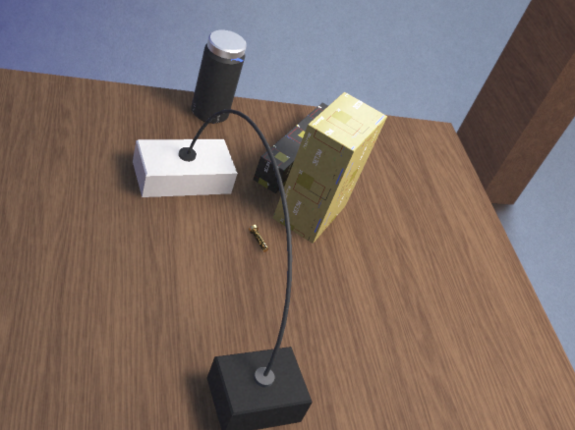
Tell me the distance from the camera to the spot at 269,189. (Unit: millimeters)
1023 mm

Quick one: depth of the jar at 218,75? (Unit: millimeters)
1025 mm

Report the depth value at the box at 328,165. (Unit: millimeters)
888 mm

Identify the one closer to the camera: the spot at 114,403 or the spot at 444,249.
The spot at 114,403

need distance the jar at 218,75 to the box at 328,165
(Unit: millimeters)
246 mm

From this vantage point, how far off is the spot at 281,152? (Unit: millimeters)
1016 mm

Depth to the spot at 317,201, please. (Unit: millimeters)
928 mm

